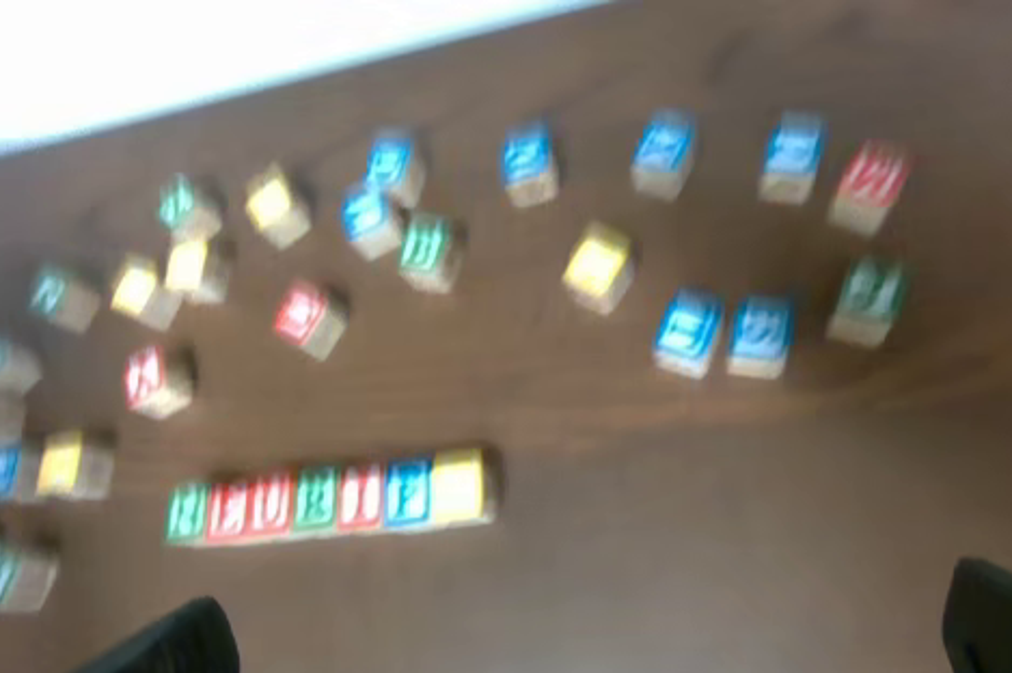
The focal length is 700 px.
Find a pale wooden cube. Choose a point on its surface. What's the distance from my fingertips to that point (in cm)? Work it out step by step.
Where the fingertips would meet: at (565, 641), depth: about 9.5 cm
Pale wooden cube: at (145, 300), depth: about 50.8 cm
Forward = object depth - fingertip depth = 50.8 - 9.5 = 41.3 cm
Right of the fingertips: about -30.8 cm
Down from the fingertips: about -9.6 cm
Straight-line distance = sqrt(forward^2 + right^2 + down^2) = sqrt(41.3^2 + (-30.8)^2 + (-9.6)^2) = 52.4 cm
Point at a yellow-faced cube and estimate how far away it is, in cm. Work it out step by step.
Position in the image: (600, 262)
Opposite edges: (572, 254), (628, 282)
Size in the image = sqrt((628 - 572)^2 + (282 - 254)^2) = 63 px
Real size: about 3.9 cm
Depth = focal length * real size / size in the image = 700 * 3.9 / 63 = 43.3 cm
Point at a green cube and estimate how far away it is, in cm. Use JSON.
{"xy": [318, 486], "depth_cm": 42.7}
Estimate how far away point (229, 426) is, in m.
0.492
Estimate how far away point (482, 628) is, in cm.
40.7
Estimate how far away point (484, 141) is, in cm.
52.1
